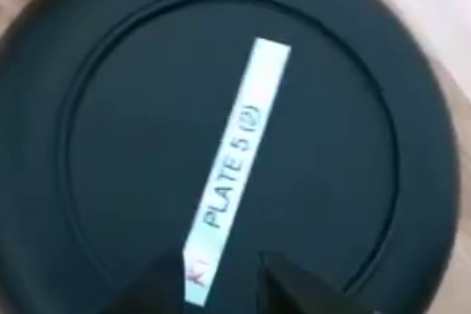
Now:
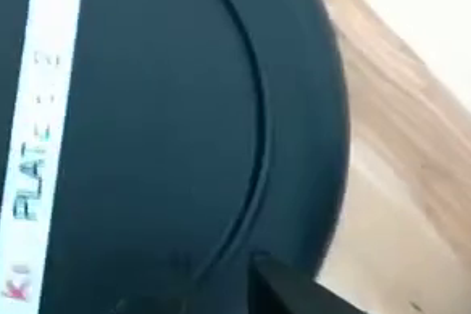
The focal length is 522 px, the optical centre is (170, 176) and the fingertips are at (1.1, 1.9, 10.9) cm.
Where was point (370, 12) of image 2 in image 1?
out of view
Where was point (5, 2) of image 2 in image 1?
[223, 79]
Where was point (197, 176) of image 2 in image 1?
[340, 224]
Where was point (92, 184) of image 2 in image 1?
[262, 215]
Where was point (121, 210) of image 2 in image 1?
[277, 235]
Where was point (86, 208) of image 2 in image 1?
[253, 232]
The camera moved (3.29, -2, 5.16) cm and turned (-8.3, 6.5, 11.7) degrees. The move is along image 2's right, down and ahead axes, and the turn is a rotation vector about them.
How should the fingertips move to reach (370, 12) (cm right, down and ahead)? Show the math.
In image 1: out of view, so can't triangulate
Estimated depth ~ 18.4 cm
Right of the camera = (x - centre x) * depth / focal length = (370 - 170) * 18.4 / 522 = 7.0 cm
Down from the camera = (y - centre y) * depth / focal length = (12 - 176) * 18.4 / 522 = -5.8 cm
From the fingertips = (right, down, depth) - fingertips = (7.0, -5.8, 18.4) - (1.1, 1.9, 10.9) = (5.9, -7.7, 7.5) cm
Between the fingers? no
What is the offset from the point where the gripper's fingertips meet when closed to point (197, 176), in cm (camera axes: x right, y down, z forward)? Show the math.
In image 1: (340, 224)
Lens distortion: small
With the camera's turn undone = (340, 224) rotated by (8.3, -6.5, -11.7) degrees = (275, 120)
Parallax in x = 275 - 197 = 78 px
Pixels from centre = 275 - 170 = 105 px
Depth = (focal length * move right - pixels from centre * move ahead) / parallax = (522 * 3.29 - 105 * 5.16) / 78 = (1717.38 - 541.8) / 78 = 1175.58 / 78 = 15.1 cm
Right of the camera = (x - centre x) * depth / focal length = (197 - 170) * 15.1 / 522 = 0.8 cm
Down from the camera = (y - centre y) * depth / focal length = (176 - 176) * 15.1 / 522 = 0.0 cm
From the fingertips = (right, down, depth) - fingertips = (0.8, 0.0, 15.1) - (1.1, 1.9, 10.9) = (-0.3, -1.9, 4.2) cm
Between the fingers? no
